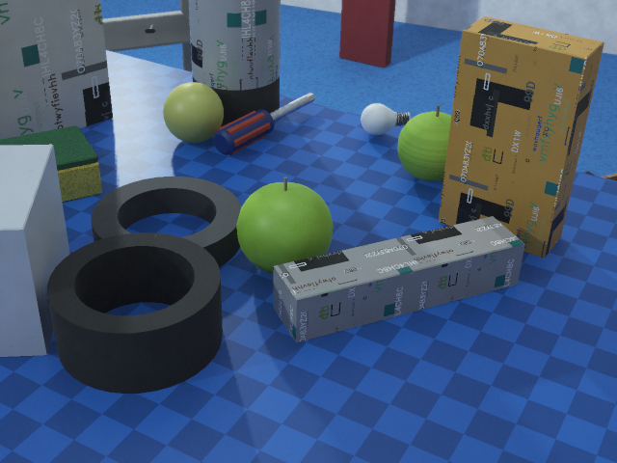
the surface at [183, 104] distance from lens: 0.774 meters
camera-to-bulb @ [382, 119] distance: 0.816 meters
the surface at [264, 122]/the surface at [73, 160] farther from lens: the surface at [264, 122]
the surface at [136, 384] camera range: 0.521 meters
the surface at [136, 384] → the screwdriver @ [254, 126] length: 0.342 meters
